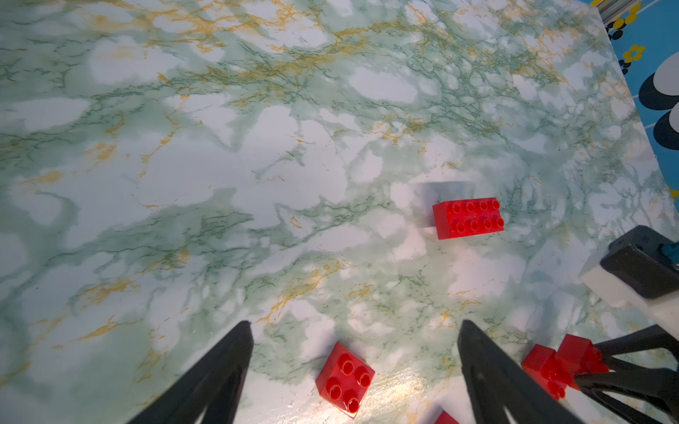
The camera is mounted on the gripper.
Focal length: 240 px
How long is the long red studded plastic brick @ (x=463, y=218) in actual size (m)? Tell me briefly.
At full length, the long red studded plastic brick @ (x=463, y=218) measures close to 0.065 m.
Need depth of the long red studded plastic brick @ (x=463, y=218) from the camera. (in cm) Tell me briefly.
The z-distance from the camera to the long red studded plastic brick @ (x=463, y=218) is 21.8 cm.
